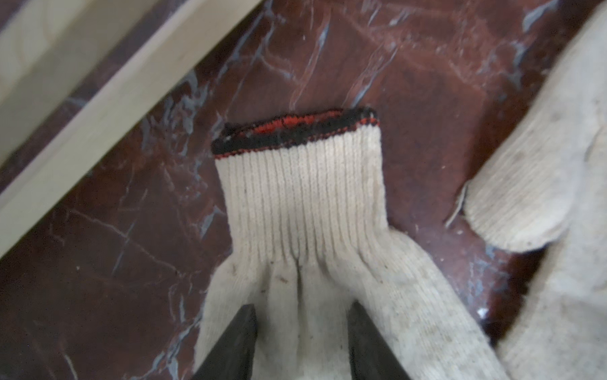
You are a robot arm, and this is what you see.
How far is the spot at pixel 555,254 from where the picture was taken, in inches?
Depth: 3.4 in.
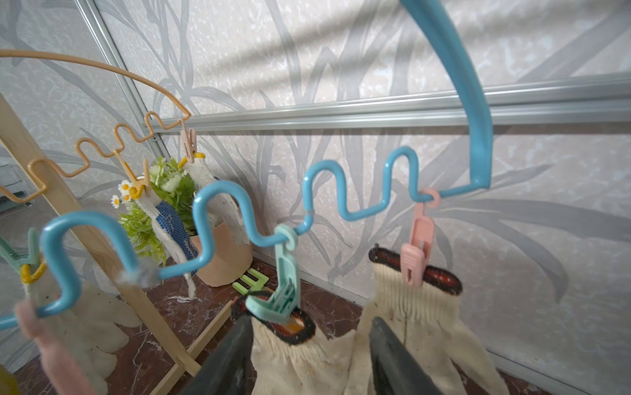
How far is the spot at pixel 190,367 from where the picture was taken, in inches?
Depth: 16.6 in.
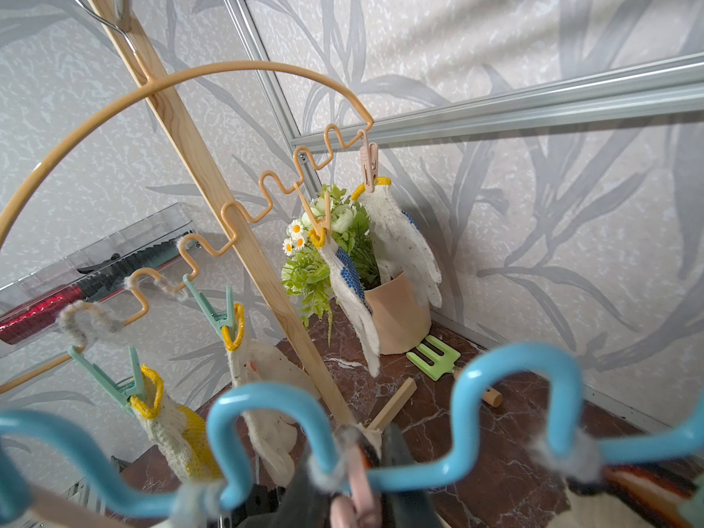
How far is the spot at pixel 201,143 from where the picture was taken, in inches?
Depth: 10.4 in.
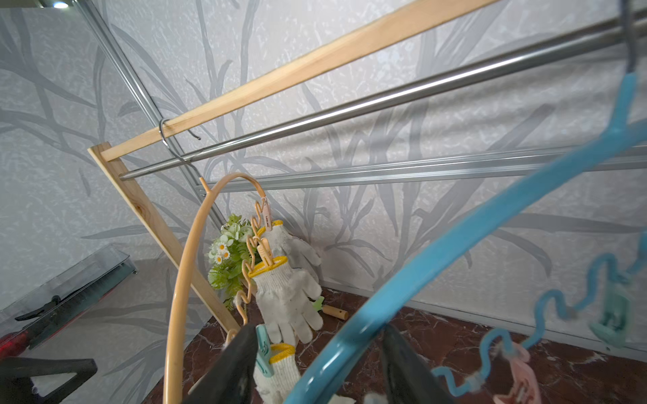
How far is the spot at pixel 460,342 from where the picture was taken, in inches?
Depth: 20.2 in.
